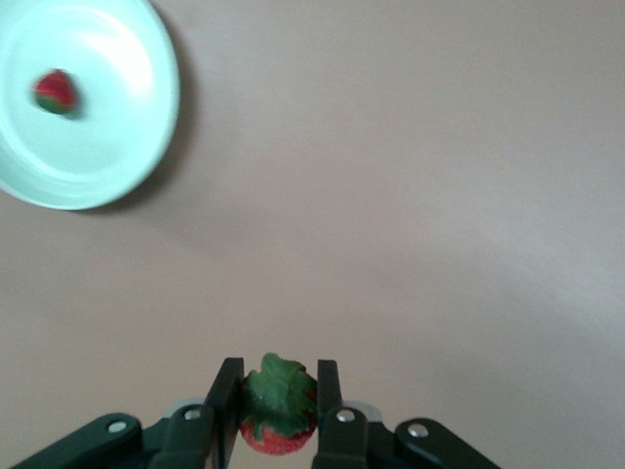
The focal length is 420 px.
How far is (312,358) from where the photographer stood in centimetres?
37.6

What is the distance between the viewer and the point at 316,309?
1.210 feet

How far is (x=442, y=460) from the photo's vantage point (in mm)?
97

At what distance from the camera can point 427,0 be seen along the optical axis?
0.33 m

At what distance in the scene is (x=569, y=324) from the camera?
0.35 meters

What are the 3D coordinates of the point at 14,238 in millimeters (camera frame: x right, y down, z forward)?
(-278, 4, 381)

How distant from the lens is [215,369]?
38.5cm

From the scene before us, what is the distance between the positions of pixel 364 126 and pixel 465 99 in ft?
0.27

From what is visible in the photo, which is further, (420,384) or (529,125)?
(420,384)

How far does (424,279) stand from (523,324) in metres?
0.09

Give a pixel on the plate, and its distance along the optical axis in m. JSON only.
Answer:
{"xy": [119, 183], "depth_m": 0.348}

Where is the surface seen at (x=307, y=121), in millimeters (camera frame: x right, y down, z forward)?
(-5, -93, 345)

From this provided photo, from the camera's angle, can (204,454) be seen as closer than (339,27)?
Yes

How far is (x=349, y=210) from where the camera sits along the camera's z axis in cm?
35.4

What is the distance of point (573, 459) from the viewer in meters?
0.37

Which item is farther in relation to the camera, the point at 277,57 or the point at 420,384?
the point at 420,384

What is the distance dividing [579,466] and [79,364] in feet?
1.56

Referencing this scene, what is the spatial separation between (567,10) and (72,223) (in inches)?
17.47
